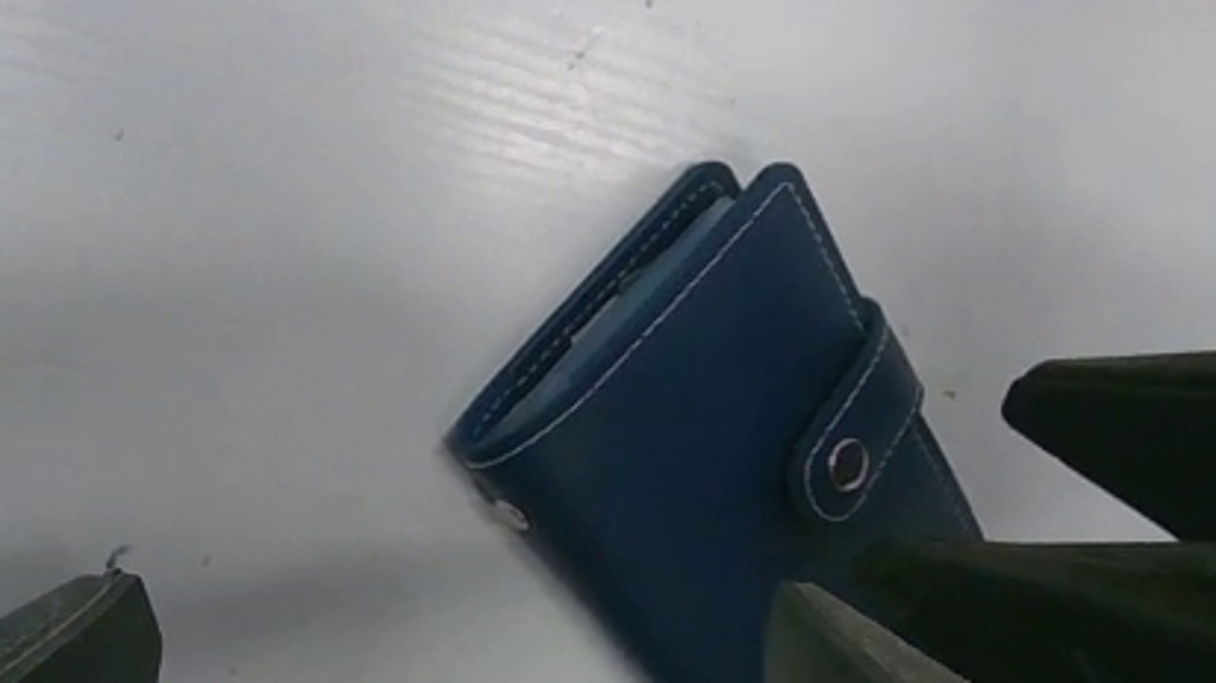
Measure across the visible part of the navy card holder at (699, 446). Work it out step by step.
Real size ≈ 7.5 cm
Opposite edges: (587, 604), (895, 348)
Size in the image = √((895 − 587)² + (604 − 348)²) = 400 px
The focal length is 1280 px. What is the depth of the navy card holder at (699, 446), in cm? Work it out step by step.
Depth = focal length × real size ÷ size in the image = 1280 × 7.5 ÷ 400 = 24.0 cm
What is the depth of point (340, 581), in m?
0.206
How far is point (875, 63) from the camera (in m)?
0.252
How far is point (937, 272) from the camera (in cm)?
27.4
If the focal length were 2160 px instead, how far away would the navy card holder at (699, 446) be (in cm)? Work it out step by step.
Depth = focal length × real size ÷ size in the image = 2160 × 7.5 ÷ 400 = 40.5 cm
